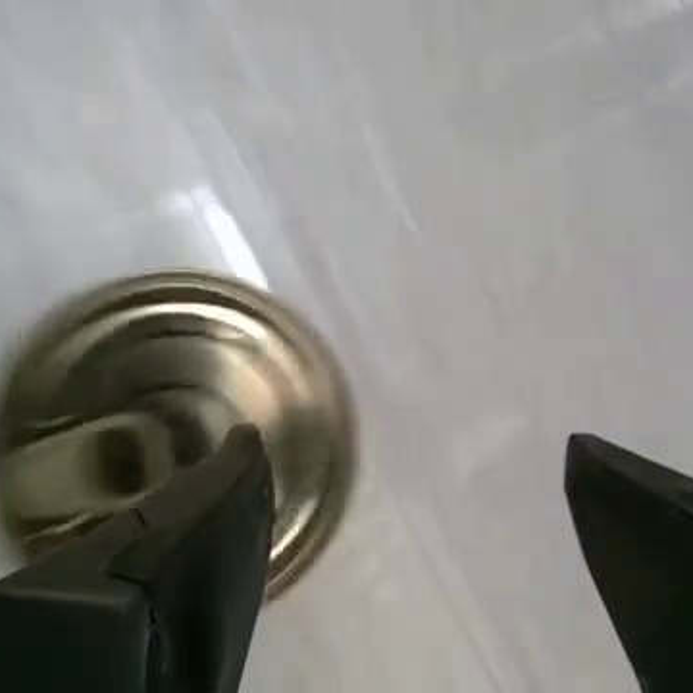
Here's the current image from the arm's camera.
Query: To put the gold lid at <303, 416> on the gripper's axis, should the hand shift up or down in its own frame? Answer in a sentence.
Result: In the gripper's own frame, pointing straight at the gold lid at <303, 416> requires the gripper to move down.
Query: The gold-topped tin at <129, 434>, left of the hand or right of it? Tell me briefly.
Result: Easy: left.
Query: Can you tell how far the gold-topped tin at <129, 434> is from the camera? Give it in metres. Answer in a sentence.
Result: The depth is 0.185 m.
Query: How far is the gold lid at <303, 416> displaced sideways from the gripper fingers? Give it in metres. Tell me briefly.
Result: Probably 0.032 m to the left.
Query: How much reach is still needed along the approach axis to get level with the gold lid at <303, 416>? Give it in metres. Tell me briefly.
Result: About 0.086 m along the axis.
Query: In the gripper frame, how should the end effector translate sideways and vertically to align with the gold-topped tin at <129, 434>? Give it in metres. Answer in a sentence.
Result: It's 0.082 m to the left and 0.033 m down in the gripper's frame.
